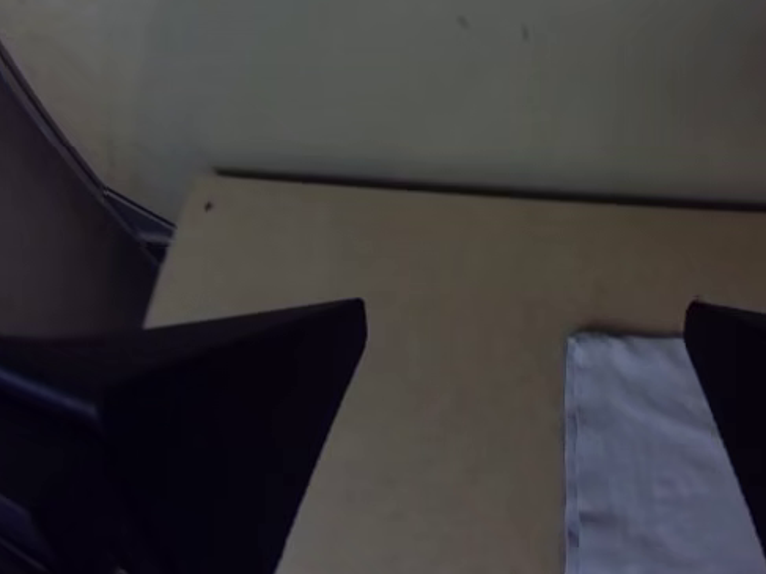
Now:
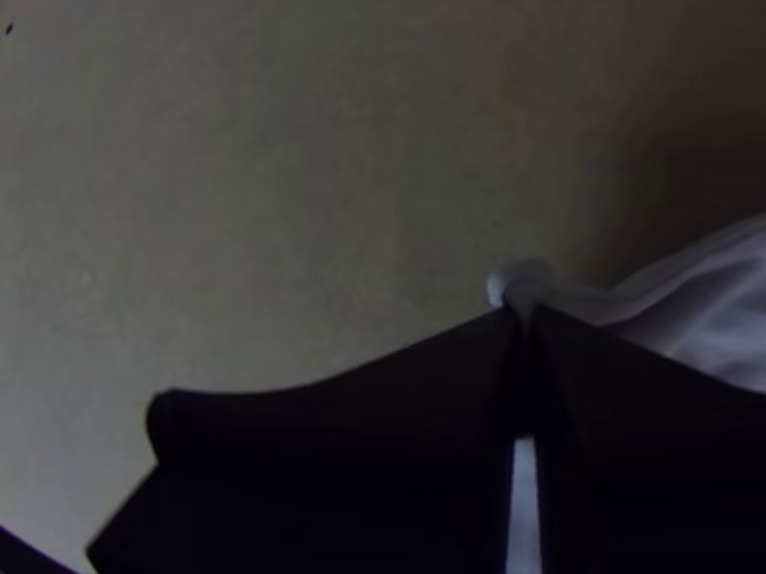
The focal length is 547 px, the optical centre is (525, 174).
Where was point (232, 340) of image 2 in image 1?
[438, 429]
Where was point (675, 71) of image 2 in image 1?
[674, 291]
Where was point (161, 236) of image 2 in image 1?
[384, 370]
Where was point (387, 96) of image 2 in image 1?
[530, 302]
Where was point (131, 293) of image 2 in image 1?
[357, 403]
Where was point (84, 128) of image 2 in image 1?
[307, 298]
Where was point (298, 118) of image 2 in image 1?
[478, 311]
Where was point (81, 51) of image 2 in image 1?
[294, 244]
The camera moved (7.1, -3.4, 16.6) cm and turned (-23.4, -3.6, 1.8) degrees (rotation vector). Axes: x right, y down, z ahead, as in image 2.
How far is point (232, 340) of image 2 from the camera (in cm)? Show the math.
Match in image 1: (438, 429)
Lens distortion: too large to triangulate
Depth: about 15.9 cm
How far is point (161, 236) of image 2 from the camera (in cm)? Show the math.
Match in image 1: (384, 370)
Lens distortion: too large to triangulate
Depth: about 16.7 cm
